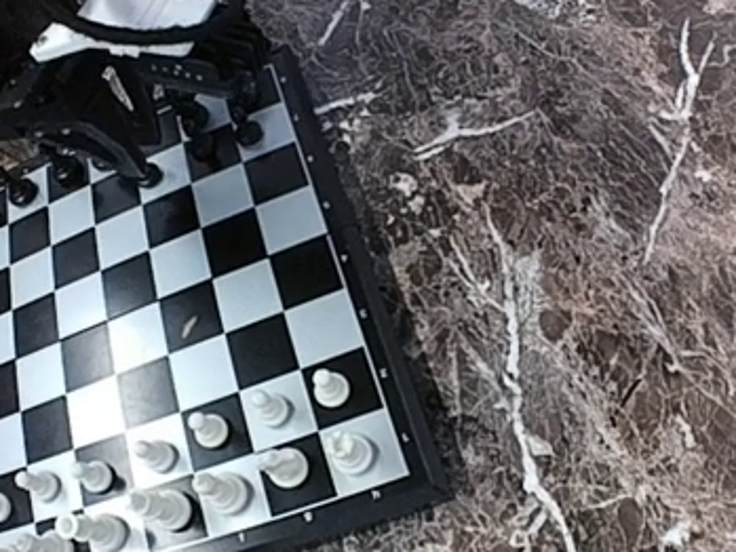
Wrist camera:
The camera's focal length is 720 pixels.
Q: Compare the depth of point (456,110) and point (568,296). Which is farther? Reply in plain English.
A: I'd go with point (456,110).
Q: Give me the range from the camera to point (534,184). Reply in plain English.
A: 0.369 meters from the camera.
Q: How far off is point (399,279) from point (568,296)? Reply in plain English.
A: Around 0.084 meters, point to point.
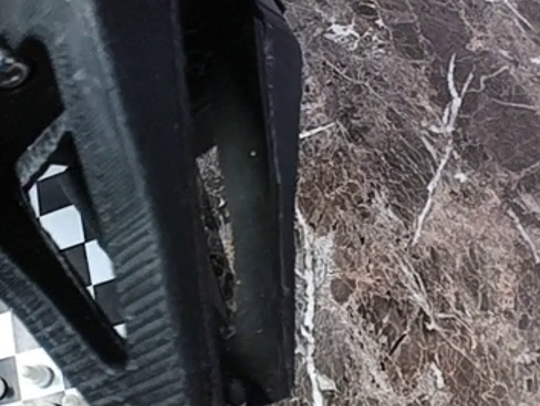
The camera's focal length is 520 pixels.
Q: Compare the depth of point (340,297) and point (259,126). Which is farther? Reply in plain English.
A: I'd go with point (340,297).
Q: Give me the range from the camera to point (429,195). Reply in plain English.
A: 0.348 meters from the camera.
Q: How far off is point (138,36) from point (488,164)? Reply in plain English.
A: Around 0.336 meters, point to point.
